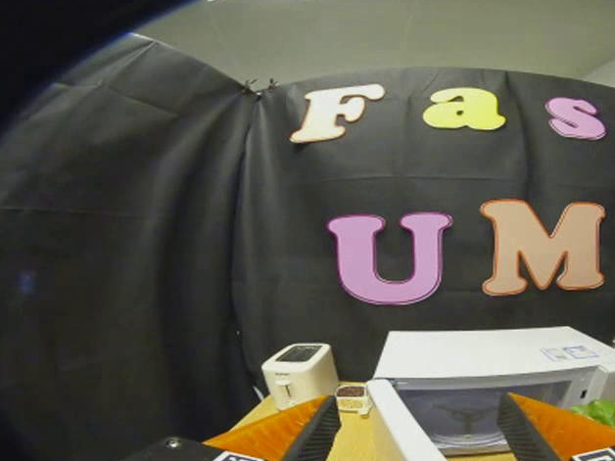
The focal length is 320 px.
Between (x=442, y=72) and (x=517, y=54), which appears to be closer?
(x=442, y=72)

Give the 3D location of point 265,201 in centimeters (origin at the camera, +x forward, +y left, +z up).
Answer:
(85.6, 11.7, 9.2)

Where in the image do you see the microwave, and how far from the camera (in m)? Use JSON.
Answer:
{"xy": [503, 366], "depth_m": 0.344}

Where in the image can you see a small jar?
(352,398)

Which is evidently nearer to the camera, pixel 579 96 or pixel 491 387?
pixel 491 387

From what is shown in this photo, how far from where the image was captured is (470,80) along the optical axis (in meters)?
0.71

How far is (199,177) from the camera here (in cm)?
81.3

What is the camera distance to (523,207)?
2.040ft

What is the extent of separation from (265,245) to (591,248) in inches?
33.97

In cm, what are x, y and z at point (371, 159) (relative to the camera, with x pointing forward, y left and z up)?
(77.6, -15.2, 21.0)

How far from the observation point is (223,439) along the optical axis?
86 mm

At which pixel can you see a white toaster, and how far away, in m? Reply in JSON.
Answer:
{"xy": [300, 374], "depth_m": 0.584}

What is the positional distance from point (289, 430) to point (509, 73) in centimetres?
100.7

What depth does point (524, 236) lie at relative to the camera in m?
0.61

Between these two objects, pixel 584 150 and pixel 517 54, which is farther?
pixel 517 54

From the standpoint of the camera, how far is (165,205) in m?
0.73

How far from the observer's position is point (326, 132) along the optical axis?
82.8 centimetres

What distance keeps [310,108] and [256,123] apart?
0.562 ft

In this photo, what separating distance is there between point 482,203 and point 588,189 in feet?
1.01

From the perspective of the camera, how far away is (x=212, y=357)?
781 mm

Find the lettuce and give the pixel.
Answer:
(601,411)
